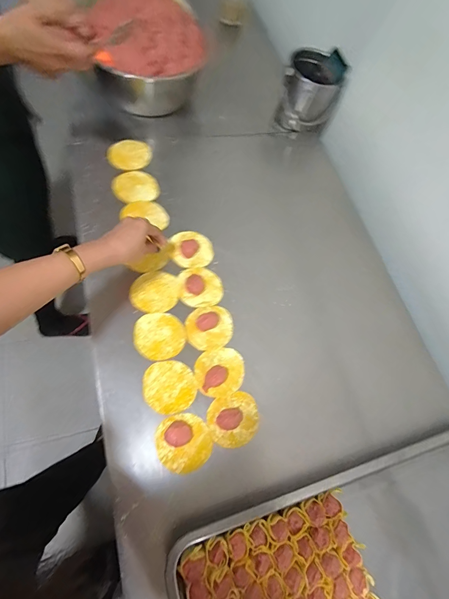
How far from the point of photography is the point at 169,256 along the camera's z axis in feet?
2.024

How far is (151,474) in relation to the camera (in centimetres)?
47.7

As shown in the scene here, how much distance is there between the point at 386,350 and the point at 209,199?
581 millimetres

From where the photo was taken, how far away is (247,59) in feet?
3.440

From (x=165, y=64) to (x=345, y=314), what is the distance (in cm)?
70.3

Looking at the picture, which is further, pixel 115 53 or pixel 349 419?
pixel 349 419

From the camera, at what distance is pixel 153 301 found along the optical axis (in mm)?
577

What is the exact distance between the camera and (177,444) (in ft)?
1.578

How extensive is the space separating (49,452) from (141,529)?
90.9 centimetres

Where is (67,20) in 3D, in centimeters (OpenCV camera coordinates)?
(-22.9, -40.7, 46.9)

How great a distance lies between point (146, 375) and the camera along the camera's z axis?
524mm

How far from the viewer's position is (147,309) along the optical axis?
0.572 meters

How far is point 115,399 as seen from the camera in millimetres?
501

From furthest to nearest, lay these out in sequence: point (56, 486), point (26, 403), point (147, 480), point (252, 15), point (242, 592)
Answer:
1. point (26, 403)
2. point (252, 15)
3. point (56, 486)
4. point (147, 480)
5. point (242, 592)

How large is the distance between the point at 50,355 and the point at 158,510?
104.1 centimetres

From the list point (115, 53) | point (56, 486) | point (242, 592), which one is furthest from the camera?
point (56, 486)

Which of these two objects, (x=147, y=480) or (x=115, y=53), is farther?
(x=115, y=53)

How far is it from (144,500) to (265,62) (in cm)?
127.4

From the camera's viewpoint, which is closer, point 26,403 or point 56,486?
point 56,486

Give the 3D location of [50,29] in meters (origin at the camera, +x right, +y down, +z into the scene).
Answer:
(-0.253, -0.392, 0.467)

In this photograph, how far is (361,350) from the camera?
2.595ft

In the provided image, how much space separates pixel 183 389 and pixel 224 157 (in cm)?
59.5

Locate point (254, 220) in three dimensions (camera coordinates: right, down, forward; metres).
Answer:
(0.082, -0.213, 0.867)
